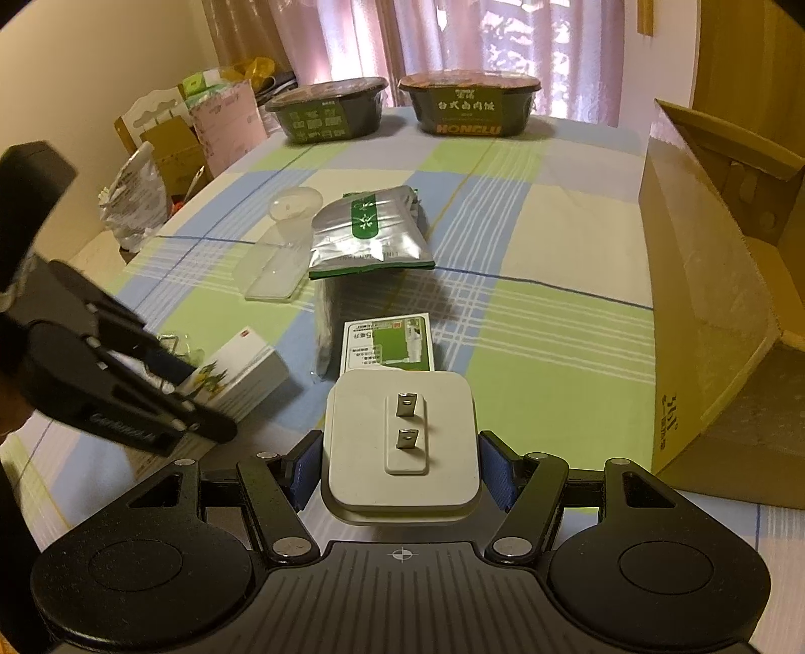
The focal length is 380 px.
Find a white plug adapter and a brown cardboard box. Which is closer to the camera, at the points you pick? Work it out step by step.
White plug adapter: at (401, 434), depth ~ 11.7 cm
Brown cardboard box: at (697, 178), depth ~ 15.4 cm
Compare the depths: 11.7 < 15.4
Answer: white plug adapter
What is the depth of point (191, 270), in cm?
37.1
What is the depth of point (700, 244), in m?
0.15
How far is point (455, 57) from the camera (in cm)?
113.0
